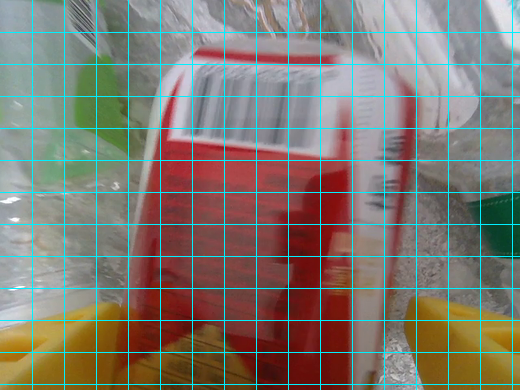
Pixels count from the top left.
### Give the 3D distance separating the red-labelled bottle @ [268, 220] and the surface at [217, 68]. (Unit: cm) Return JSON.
{"answer_cm": 3.5}

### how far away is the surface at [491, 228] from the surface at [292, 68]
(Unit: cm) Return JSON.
{"answer_cm": 7.7}

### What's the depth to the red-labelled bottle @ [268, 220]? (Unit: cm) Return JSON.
{"answer_cm": 6.4}

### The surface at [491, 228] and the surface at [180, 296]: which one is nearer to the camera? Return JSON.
{"answer": "surface at [180, 296]"}

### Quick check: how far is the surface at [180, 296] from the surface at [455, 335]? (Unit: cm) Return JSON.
{"answer_cm": 6.2}

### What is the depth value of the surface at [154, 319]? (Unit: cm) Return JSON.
{"answer_cm": 6.7}

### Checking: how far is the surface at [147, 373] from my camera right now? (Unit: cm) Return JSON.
{"answer_cm": 6.7}

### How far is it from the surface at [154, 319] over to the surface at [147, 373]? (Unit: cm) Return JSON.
{"answer_cm": 1.1}

